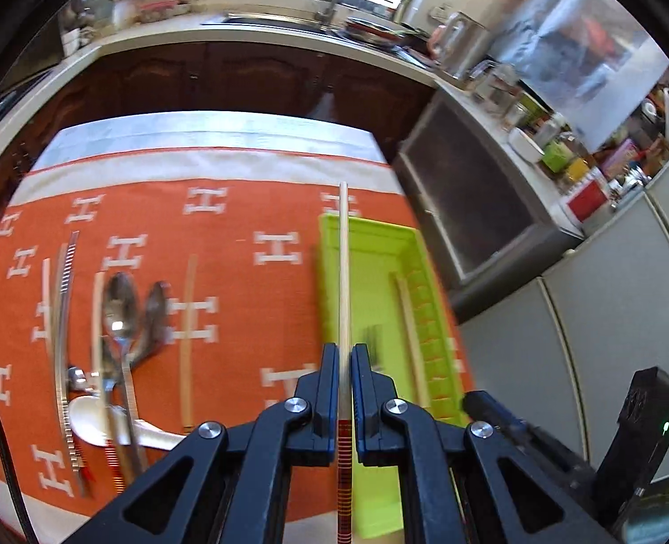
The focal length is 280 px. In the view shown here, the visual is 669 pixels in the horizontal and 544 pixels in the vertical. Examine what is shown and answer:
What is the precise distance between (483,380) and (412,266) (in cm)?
52.3

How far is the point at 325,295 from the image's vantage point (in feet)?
0.81

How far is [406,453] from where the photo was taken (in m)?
0.06

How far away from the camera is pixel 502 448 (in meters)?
0.05

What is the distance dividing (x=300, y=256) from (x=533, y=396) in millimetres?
602

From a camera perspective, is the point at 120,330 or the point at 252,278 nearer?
the point at 120,330

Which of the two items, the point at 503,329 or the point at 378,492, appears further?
the point at 503,329

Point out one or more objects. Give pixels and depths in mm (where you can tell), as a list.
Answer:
- wooden chopstick [186, 338]: 212 mm
- white ceramic spoon [87, 421]
- green tray [368, 224]: 295 mm
- pale chopstick [343, 267]

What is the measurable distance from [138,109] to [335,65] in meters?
0.62

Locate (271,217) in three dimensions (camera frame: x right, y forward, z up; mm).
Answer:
(-73, 312, 64)

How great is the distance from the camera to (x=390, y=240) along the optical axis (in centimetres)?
31.8

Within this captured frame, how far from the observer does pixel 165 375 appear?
18.9 cm

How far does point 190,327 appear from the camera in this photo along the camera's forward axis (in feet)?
0.72

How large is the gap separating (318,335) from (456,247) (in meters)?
0.60

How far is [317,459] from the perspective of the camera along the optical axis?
6.4 centimetres

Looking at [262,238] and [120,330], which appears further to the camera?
[262,238]

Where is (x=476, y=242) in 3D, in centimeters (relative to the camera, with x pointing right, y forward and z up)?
(37.2, 65.0, 8.2)

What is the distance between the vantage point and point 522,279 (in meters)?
0.59
